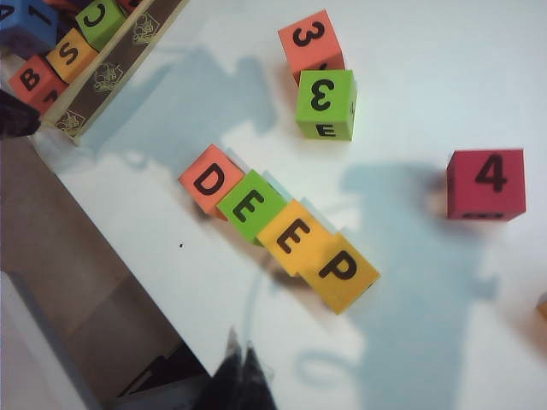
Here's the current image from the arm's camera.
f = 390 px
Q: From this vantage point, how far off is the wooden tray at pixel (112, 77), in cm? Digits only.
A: 48.0
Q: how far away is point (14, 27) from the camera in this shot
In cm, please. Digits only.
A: 42.6
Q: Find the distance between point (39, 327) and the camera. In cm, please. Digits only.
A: 46.7
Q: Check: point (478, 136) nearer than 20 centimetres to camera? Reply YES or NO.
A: NO
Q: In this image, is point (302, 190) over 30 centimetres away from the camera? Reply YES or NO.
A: YES
